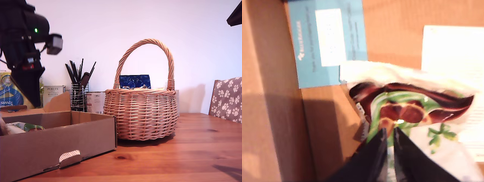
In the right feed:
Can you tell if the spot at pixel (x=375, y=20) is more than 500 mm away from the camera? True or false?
False.

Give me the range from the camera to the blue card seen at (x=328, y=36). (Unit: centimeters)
Approx. 21.8 cm.

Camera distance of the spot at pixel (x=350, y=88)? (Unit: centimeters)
Approx. 22.0 cm.

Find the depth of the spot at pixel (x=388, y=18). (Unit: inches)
Approx. 8.4 in.

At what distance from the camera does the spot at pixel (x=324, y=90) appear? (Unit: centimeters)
Approx. 22.5 cm.

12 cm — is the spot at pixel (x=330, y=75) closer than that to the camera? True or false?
False.

